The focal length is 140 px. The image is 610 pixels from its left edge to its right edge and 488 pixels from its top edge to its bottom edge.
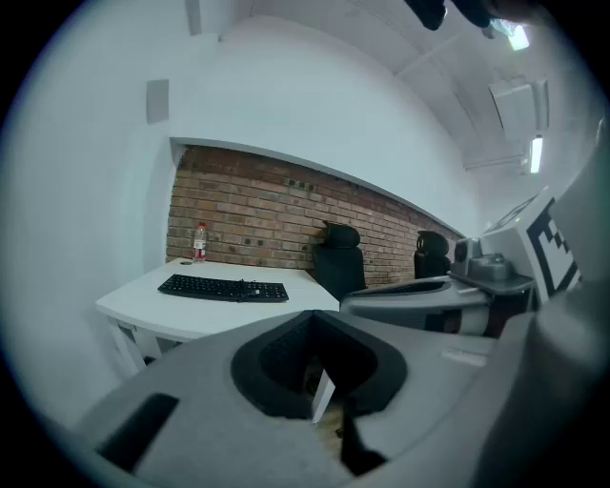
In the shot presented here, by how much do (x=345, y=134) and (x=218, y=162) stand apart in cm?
82.6

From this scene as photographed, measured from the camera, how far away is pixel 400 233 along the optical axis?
1.271 meters

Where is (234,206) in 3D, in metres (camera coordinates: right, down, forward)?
(-0.433, -0.206, 0.783)

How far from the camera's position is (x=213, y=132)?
1.867 ft

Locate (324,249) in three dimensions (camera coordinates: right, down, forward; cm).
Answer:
(8.5, 4.3, 77.3)

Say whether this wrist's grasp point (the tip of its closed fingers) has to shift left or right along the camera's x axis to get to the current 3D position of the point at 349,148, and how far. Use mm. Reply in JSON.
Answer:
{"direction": "right", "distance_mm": 259}

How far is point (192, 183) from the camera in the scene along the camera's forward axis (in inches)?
26.86

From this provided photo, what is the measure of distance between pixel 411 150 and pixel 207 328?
1.806m

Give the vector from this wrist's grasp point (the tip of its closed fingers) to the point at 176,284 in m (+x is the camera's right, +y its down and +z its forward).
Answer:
(-0.451, 0.092, 0.265)

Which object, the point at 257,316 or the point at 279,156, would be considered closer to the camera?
the point at 257,316

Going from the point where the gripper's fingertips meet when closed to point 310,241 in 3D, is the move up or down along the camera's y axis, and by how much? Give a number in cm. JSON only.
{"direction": "up", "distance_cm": 5.1}

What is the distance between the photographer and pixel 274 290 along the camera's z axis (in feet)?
1.697

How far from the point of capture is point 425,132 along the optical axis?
1.179m

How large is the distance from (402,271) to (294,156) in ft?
4.685

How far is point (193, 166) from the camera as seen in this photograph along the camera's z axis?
0.674m

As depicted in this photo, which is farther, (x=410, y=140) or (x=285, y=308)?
(x=410, y=140)

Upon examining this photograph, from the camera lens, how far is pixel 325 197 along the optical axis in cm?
97.3

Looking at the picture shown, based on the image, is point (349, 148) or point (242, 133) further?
point (349, 148)

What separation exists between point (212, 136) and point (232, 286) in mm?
750

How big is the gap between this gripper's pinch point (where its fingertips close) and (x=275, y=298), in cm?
40.3

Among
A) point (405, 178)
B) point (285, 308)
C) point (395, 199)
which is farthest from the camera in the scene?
point (395, 199)

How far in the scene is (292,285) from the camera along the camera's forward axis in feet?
2.102

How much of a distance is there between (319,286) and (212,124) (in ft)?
3.368

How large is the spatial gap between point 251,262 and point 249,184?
473 millimetres

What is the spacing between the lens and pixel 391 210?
47.50 inches

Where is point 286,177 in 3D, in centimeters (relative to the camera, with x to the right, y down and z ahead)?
(-14.2, -40.6, 87.2)

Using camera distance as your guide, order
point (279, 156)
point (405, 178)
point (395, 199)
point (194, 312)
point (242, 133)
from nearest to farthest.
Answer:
point (194, 312) → point (242, 133) → point (279, 156) → point (405, 178) → point (395, 199)
